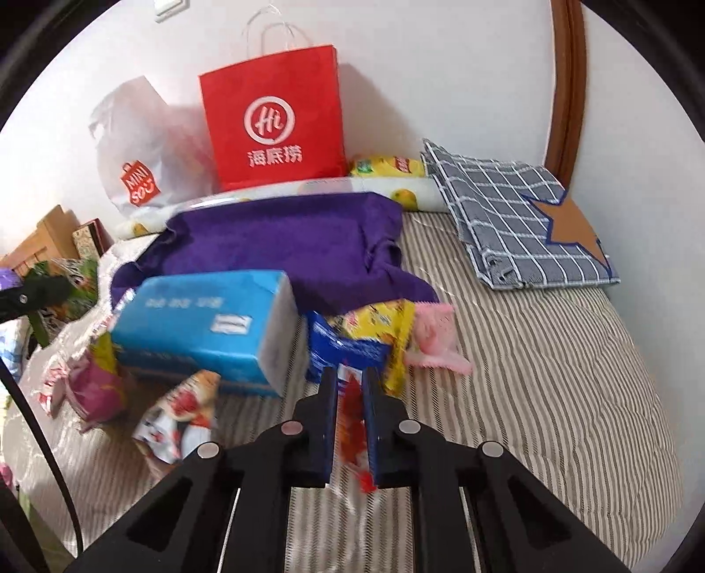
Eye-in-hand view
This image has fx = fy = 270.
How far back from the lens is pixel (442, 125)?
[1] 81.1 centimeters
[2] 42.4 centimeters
2
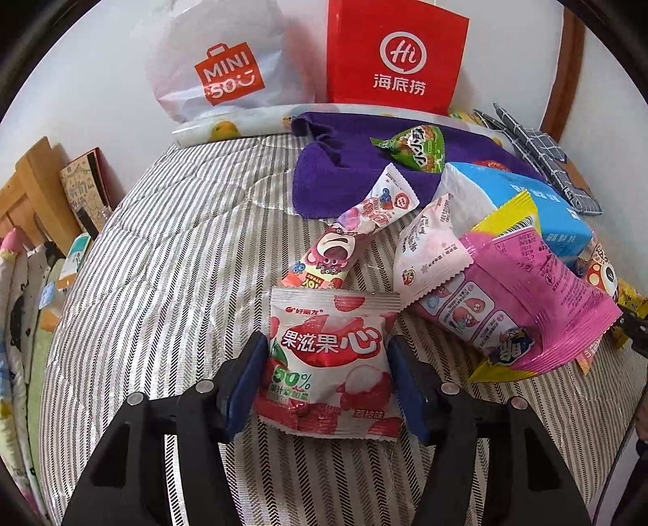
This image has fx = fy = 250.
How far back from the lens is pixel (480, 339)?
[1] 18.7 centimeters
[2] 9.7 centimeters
2
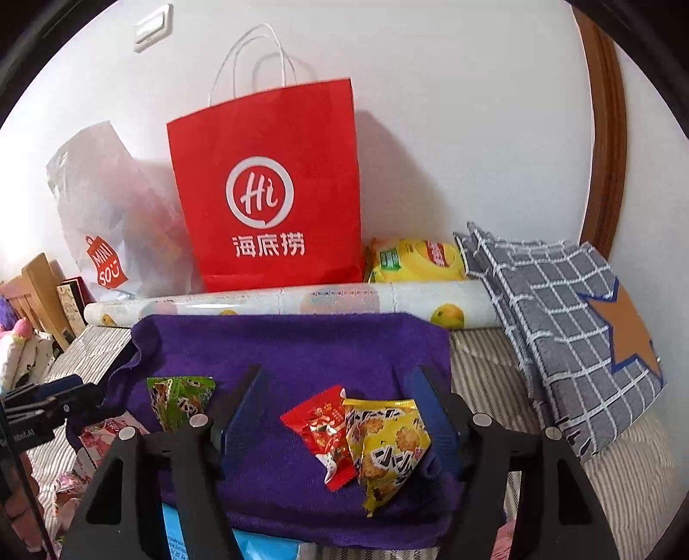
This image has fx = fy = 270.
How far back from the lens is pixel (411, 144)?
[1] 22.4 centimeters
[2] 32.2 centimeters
2
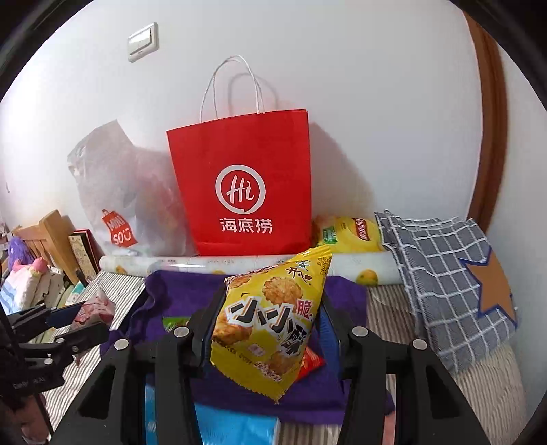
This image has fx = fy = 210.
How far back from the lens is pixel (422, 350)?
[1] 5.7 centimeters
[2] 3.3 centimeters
1
